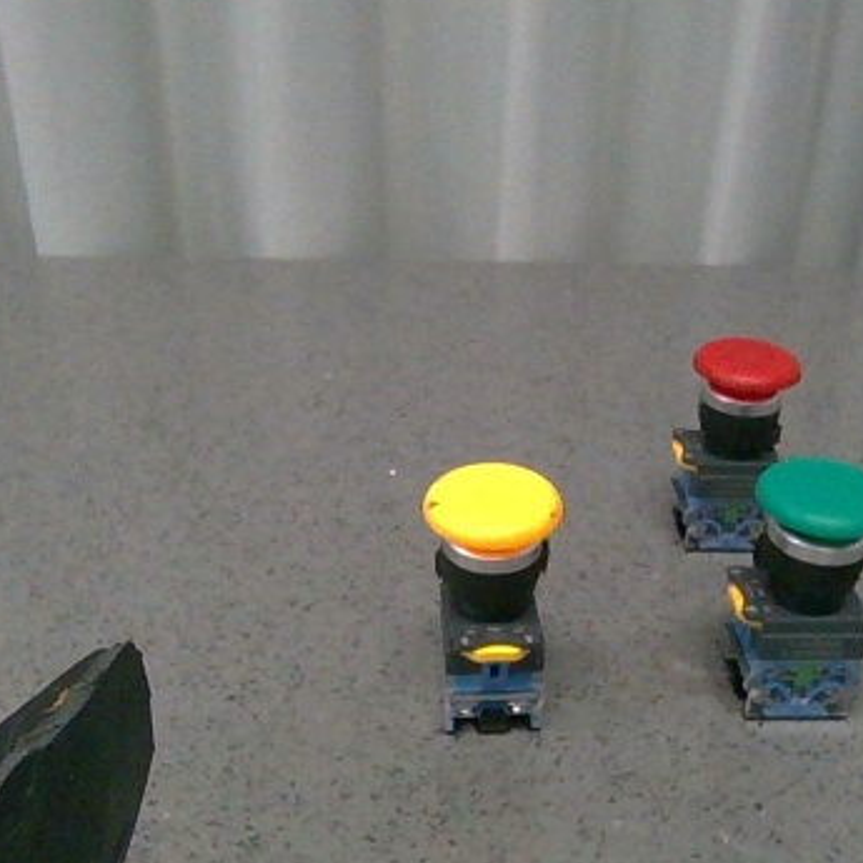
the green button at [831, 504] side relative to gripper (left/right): Right.
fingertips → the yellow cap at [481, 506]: 17.6 cm.
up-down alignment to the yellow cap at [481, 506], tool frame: Down: 8.1 cm.
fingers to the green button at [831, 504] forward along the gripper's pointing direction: 15.6 cm.
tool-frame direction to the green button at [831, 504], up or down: Down.
